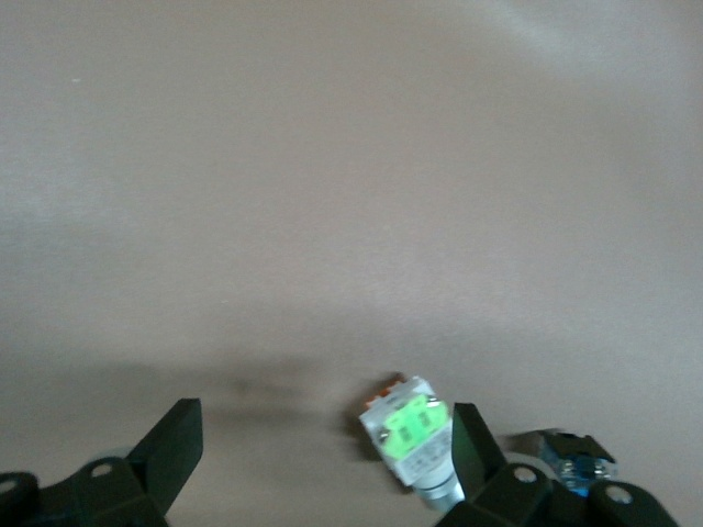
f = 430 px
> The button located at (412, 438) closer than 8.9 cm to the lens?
Nope.
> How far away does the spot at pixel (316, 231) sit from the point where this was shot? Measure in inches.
Somewhere near 8.5 in.
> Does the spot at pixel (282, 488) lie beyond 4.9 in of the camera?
Yep.
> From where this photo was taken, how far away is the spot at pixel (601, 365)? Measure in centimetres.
27.5 cm or so.
